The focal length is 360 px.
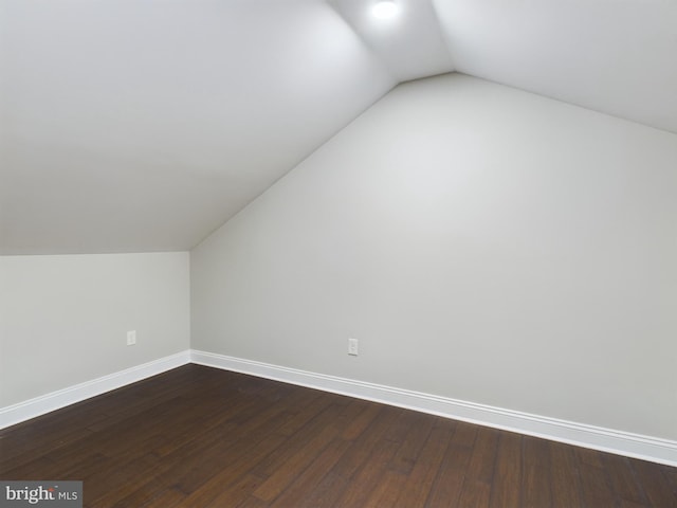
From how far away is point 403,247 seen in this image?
2582mm

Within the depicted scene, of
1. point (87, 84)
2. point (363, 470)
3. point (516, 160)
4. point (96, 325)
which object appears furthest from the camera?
point (96, 325)

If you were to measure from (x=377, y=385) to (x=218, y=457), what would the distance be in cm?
120

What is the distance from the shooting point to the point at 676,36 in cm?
124

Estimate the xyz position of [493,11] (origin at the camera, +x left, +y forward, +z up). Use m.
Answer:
(-0.65, 1.53, 1.02)

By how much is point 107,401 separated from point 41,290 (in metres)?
0.92

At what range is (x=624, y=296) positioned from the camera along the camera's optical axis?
6.70 feet

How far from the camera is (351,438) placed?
221 centimetres

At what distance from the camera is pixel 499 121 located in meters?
2.30

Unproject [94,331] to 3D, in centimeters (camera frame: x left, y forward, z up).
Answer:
(185, 275, -59)

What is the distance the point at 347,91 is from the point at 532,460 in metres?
2.45

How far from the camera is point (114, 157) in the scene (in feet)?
6.27

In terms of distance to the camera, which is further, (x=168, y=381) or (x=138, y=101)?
(x=168, y=381)

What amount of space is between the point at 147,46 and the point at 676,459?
10.8 feet

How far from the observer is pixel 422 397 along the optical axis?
2555 millimetres

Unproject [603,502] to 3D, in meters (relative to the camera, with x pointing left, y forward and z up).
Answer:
(-1.25, 1.70, -1.17)

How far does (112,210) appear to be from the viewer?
2.33 m

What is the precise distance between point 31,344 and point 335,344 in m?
2.06

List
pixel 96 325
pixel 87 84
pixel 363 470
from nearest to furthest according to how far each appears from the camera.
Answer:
1. pixel 87 84
2. pixel 363 470
3. pixel 96 325

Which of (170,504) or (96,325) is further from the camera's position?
(96,325)

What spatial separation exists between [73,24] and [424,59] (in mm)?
1810

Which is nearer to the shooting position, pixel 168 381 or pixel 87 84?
pixel 87 84

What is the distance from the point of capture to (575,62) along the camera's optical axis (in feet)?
5.47
